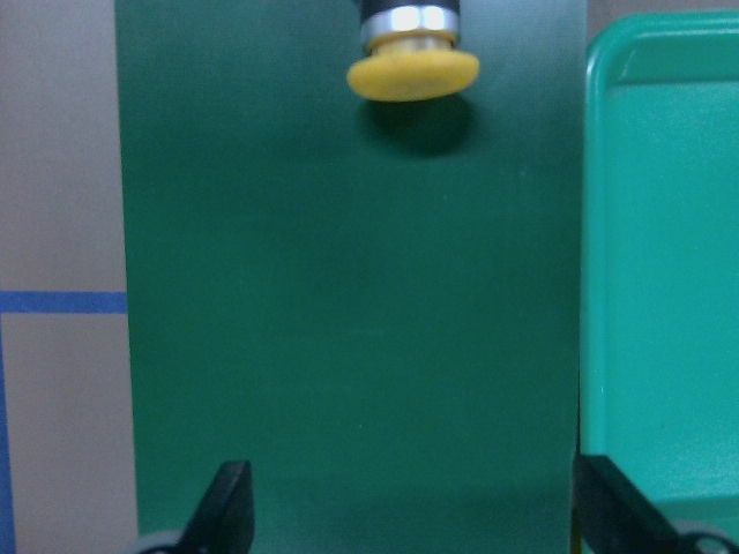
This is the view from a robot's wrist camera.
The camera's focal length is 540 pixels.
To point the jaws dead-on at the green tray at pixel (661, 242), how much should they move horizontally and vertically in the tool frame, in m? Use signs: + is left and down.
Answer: -0.122, -0.063
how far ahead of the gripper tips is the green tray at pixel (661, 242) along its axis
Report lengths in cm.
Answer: 9.7
